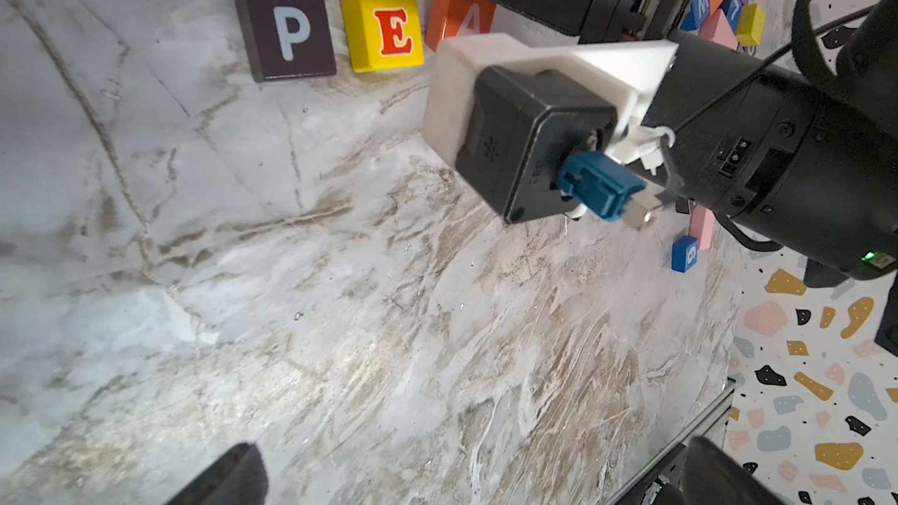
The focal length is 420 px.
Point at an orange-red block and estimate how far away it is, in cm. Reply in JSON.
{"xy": [461, 12], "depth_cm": 19.7}
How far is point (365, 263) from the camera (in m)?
0.22
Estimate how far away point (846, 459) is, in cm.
62.6
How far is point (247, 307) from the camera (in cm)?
18.4
